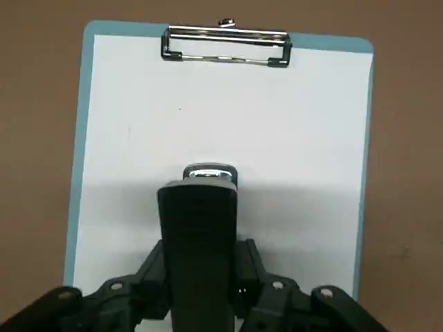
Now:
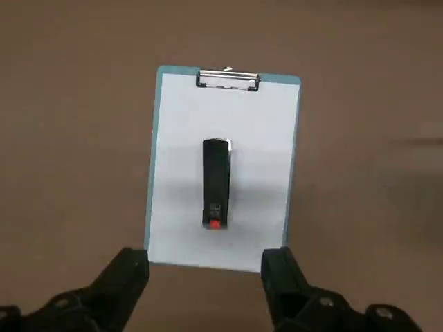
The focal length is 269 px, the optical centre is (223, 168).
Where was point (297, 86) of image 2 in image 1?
[369, 55]
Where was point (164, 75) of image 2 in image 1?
[97, 37]
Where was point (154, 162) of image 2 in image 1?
[74, 215]
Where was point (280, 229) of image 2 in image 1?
out of view
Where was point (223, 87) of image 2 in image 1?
[217, 59]
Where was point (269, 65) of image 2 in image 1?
[309, 16]
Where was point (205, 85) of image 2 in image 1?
[180, 56]
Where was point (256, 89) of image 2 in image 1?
[285, 63]
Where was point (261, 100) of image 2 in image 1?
[295, 85]
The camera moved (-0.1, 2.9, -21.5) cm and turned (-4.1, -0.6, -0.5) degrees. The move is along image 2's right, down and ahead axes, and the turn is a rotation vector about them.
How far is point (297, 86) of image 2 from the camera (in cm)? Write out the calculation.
In image 1: (369, 55)
Lens distortion: small
Without the rotation = (369, 55) rotated by (4.1, 0.6, 0.5) degrees = (379, 32)
Parallax in x = 379 - 297 = 82 px
Pixels from centre = 379 - 223 = 156 px
Depth = (focal length * move right - pixels from centre * move ahead) / parallax = (269 * (-0.1) - 156 * (-21.5)) / 82 = (-26.9 - (-3354)) / 82 = 3327.1 / 82 = 40.6 cm
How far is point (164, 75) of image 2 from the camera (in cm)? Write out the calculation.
In image 1: (97, 37)
Lens distortion: small
Without the rotation = (97, 37) rotated by (4.1, 0.6, 0.5) degrees = (97, 12)
Parallax in x = 97 - 164 = -67 px
Pixels from centre = 97 - 223 = -126 px
Depth = (focal length * move right - pixels from centre * move ahead) / parallax = (269 * (-0.1) - (-126) * (-21.5)) / (-67) = (-26.9 - 2709) / (-67) = -2735.9 / (-67) = 40.8 cm
